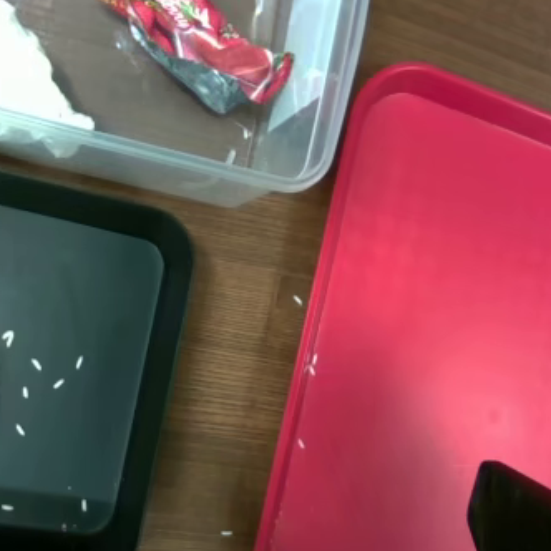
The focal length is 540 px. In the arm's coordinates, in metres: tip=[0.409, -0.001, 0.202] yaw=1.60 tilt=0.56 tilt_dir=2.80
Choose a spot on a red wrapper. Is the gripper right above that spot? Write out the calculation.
Red wrapper: at (234, 73)
Going straight down, the gripper lands at: (128, 383)
Error right in the picture ≈ 0.051 m
Error up in the picture ≈ 0.167 m
Picture right, in the arm's axes = (cos(yaw), sin(yaw)) = (cos(1.60), sin(1.60)) = (-0.029, 1.000)
Picture up, in the arm's axes = (-sin(yaw), cos(yaw)) = (-1.000, -0.029)
Move = error right × picture right + error up × picture up = 0.051 × (-0.029, 1.000) + 0.167 × (-1.000, -0.029) = (-0.168, 0.046) m
Goal = tip + move = (0.409, -0.001) + (-0.168, 0.046) = (0.241, 0.045) m
Distance to move = √((-0.168)² + 0.046²) = 0.174 m
Lined up (within 0.02 m)? 0.174 ≥ 0.02, so no
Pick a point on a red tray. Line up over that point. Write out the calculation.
Red tray: at (503, 336)
Going straight down, the gripper lands at: (128, 383)
Error right in the picture ≈ 0.248 m
Error up in the picture ≈ 0.028 m
Picture right, in the arm's axes = (cos(yaw), sin(yaw)) = (cos(1.60), sin(1.60)) = (-0.029, 1.000)
Picture up, in the arm's axes = (-sin(yaw), cos(yaw)) = (-1.000, -0.029)
Move = error right × picture right + error up × picture up = 0.248 × (-0.029, 1.000) + 0.028 × (-1.000, -0.029) = (-0.035, 0.247) m
Goal = tip + move = (0.409, -0.001) + (-0.035, 0.247) = (0.374, 0.246) m
Distance to move = √((-0.035)² + 0.247²) = 0.249 m
Lined up before moving (within 0.02 m)? 0.249 ≥ 0.02, so no
